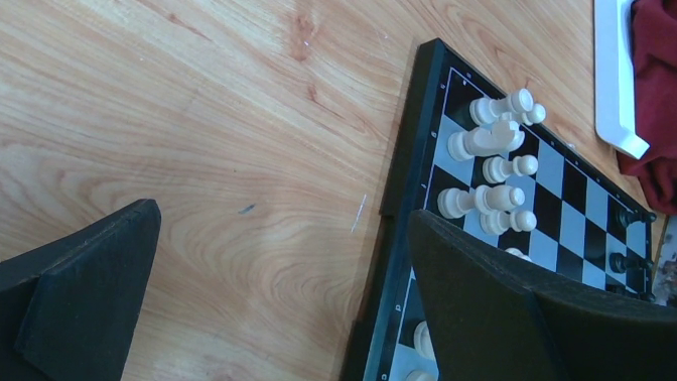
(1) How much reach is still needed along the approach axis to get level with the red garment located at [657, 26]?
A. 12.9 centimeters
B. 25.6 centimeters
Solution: B
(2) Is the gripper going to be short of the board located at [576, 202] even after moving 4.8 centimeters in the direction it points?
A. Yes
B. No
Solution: A
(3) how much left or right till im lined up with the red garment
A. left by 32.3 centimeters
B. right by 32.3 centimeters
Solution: B
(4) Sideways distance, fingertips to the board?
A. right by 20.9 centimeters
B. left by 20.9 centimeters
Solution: A
